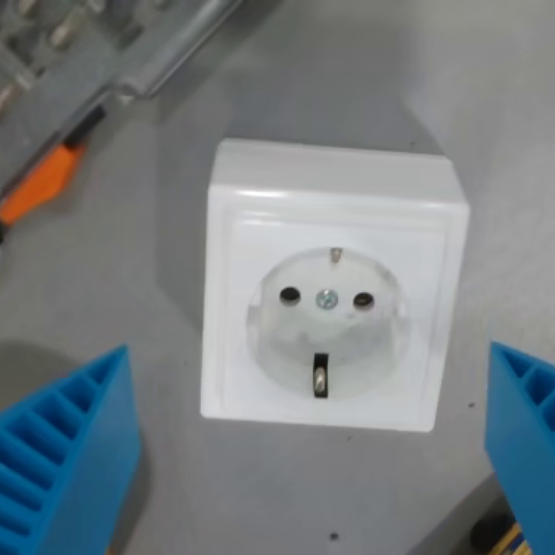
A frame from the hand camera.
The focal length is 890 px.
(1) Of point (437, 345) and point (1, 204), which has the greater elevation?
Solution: point (437, 345)
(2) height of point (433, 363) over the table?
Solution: 4.8 cm
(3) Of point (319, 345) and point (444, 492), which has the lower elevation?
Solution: point (444, 492)
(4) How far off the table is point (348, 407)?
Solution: 5.2 cm
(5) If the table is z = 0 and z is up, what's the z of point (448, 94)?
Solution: 0.0 cm
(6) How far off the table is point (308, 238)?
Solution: 5.0 cm
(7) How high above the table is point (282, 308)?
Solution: 3.4 cm
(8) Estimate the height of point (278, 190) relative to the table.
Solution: 4.5 cm
